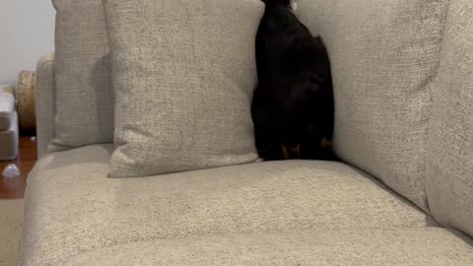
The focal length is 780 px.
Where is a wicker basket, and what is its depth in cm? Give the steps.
Position in the image: (27, 101)
Opposite edges: (26, 71), (27, 132)
Size in pixels = sqrt((27 - 26)^2 + (132 - 71)^2) = 61 px
Actual size ≈ 32.6 cm
Depth = focal length * actual size / size in pixels = 780 * 32.6 / 61 = 416.9 cm
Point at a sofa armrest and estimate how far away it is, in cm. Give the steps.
Position in the image: (45, 102)
Opposite edges: (43, 154), (47, 54)
Size in pixels = sqrt((47 - 43)^2 + (154 - 54)^2) = 100 px
Actual size ≈ 32.9 cm
Depth = focal length * actual size / size in pixels = 780 * 32.9 / 100 = 256.6 cm
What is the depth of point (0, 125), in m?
3.73
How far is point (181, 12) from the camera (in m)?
2.31
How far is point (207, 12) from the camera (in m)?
2.35
